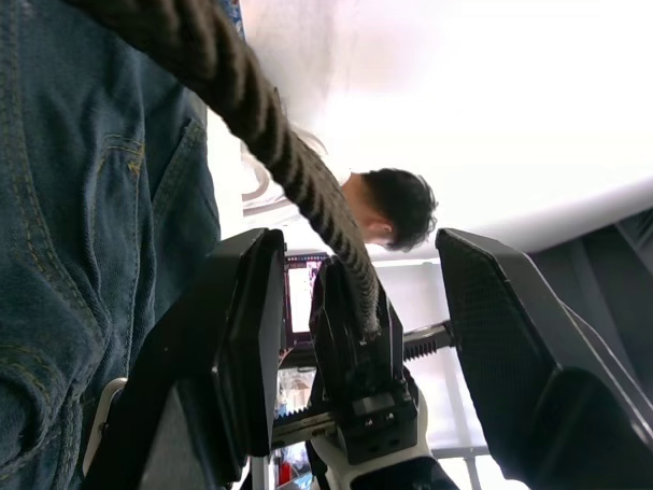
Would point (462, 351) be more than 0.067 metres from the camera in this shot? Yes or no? Yes
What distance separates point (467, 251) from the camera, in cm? Maybe 8.3 centimetres.
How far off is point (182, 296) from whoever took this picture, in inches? Roughly 2.6 inches.
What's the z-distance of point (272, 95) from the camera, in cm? About 6.2 centimetres.
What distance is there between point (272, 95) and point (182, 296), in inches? Close to 1.3 inches.
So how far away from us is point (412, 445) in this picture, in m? It's roughly 0.200 metres from the lens.
